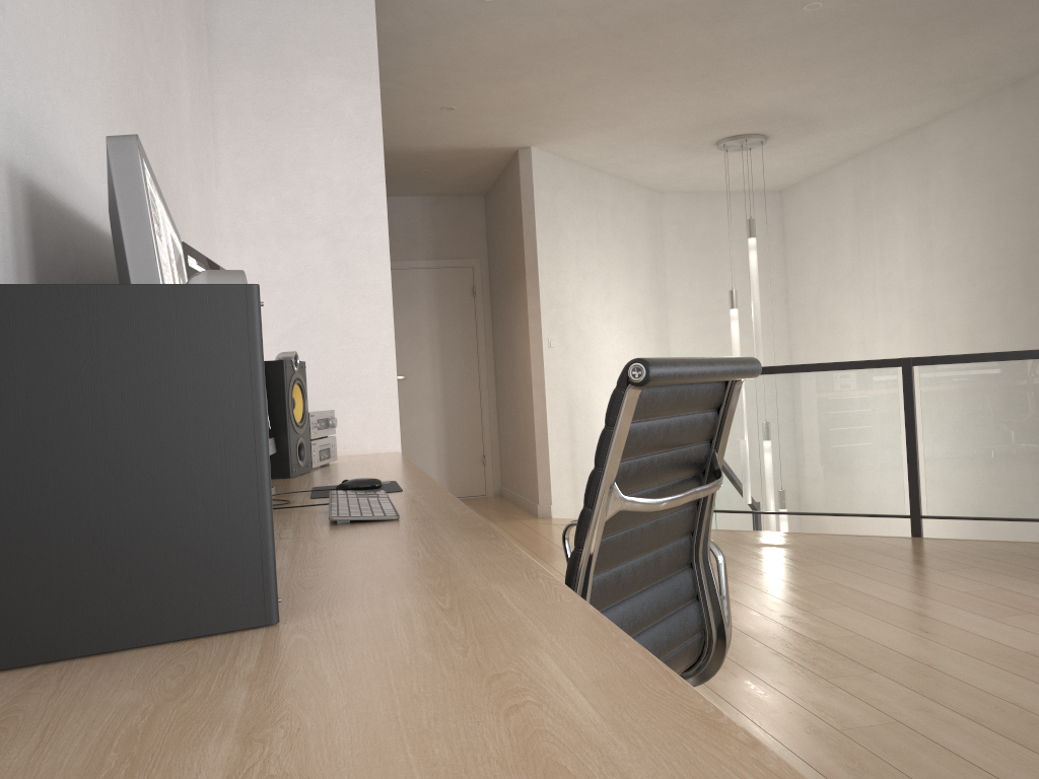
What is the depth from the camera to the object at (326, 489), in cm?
207.5
